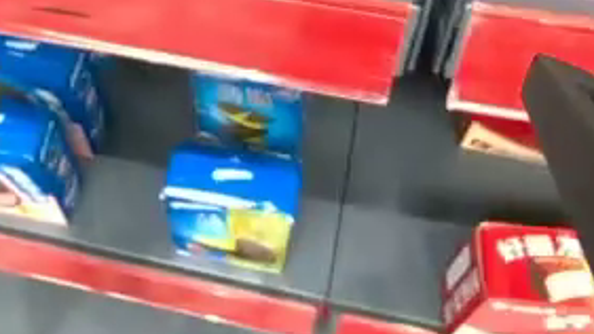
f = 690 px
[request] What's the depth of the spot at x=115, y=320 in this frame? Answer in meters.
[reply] That's 0.970m.
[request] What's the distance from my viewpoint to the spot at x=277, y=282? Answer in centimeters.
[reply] About 60.6cm from the camera.
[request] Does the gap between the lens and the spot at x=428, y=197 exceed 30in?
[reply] No.
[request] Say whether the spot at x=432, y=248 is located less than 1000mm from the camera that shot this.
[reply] Yes.
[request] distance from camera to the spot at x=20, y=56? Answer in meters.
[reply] Maybe 0.525m.
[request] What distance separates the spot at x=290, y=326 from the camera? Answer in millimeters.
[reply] 622mm from the camera.
